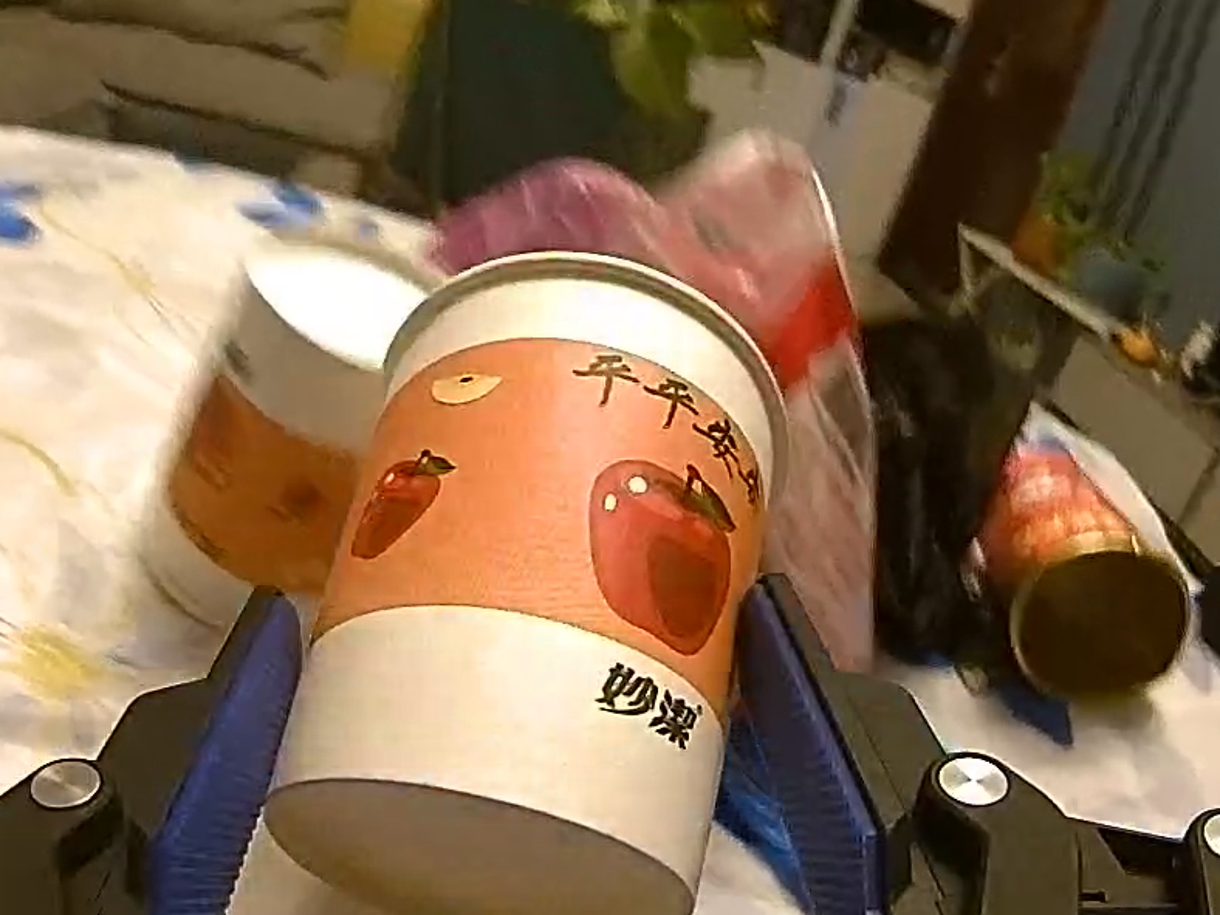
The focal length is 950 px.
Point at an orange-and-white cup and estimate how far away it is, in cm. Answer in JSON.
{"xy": [502, 742], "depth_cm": 8.6}
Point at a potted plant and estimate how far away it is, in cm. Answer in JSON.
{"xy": [579, 23], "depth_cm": 56.7}
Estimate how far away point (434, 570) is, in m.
0.100
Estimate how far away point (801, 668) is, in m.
0.094
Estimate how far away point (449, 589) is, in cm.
9.7
